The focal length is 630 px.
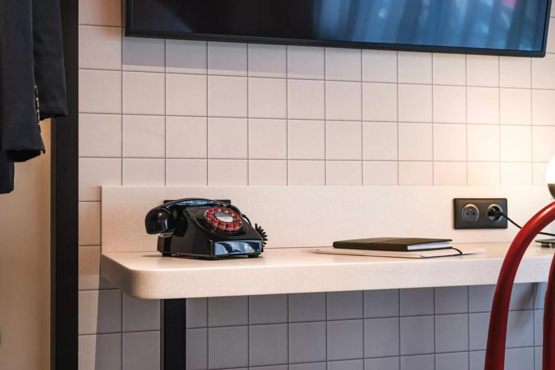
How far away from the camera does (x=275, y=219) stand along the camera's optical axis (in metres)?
1.72

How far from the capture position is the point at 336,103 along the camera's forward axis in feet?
5.97

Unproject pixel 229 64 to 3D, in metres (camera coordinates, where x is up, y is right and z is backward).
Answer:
(0.33, -0.13, -1.75)

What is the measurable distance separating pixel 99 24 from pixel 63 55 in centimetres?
23

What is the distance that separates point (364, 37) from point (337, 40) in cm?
8

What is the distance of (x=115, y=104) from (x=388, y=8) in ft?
2.68

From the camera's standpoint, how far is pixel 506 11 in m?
1.91

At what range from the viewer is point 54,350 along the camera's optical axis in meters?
1.62

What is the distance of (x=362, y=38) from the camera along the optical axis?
5.91 feet

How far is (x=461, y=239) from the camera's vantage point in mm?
1866

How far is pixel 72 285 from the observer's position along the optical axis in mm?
1623

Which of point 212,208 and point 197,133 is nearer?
point 212,208

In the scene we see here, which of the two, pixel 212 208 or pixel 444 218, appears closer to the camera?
pixel 212 208

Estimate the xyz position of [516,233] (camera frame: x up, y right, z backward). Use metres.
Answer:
(-0.15, 0.72, -1.91)

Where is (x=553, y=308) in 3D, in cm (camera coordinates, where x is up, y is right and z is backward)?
(-18, 40, -92)

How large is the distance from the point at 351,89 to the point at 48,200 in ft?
2.97

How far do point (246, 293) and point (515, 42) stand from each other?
128 centimetres

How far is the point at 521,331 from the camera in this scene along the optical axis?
1.96 metres

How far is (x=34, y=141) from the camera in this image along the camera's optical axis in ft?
2.53

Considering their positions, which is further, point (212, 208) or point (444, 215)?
point (444, 215)

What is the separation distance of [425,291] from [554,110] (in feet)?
2.31
